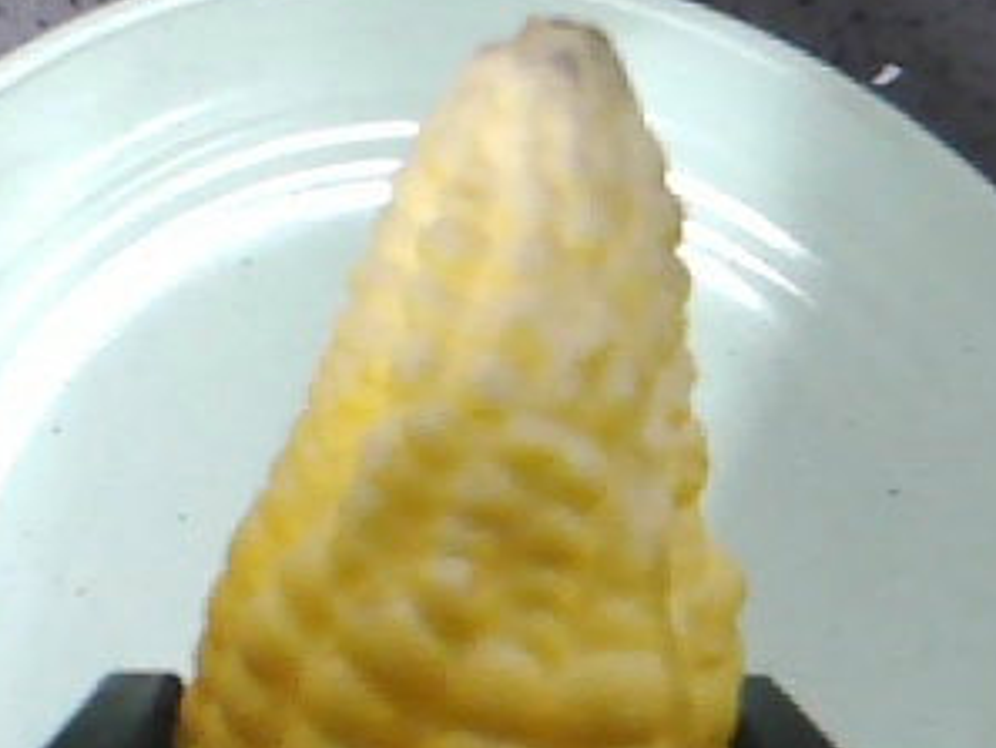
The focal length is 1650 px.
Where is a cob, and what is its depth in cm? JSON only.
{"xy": [457, 722], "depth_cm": 9.4}
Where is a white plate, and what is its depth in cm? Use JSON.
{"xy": [1, 404], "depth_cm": 21.4}
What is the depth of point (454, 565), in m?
0.095
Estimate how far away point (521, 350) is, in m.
0.098
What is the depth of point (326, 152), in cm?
19.9
